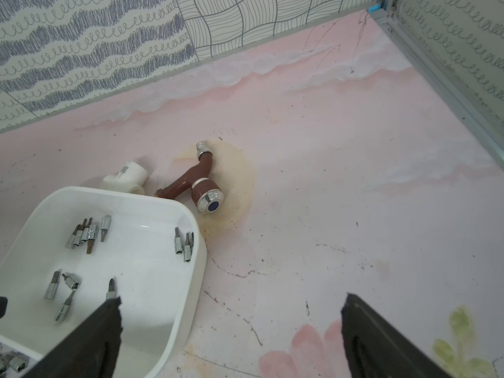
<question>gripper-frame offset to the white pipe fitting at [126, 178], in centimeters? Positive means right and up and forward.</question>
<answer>-15, -7, 24</answer>
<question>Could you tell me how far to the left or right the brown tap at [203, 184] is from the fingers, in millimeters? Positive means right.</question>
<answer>-35</answer>
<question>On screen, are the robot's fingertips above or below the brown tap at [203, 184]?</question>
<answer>below</answer>
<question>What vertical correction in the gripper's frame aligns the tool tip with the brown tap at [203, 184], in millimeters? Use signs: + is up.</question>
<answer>-58</answer>
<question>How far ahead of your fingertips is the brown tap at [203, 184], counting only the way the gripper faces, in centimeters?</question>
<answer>20</answer>
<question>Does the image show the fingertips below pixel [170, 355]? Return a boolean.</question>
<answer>false</answer>
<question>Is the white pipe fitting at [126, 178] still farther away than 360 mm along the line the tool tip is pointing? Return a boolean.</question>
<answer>false</answer>
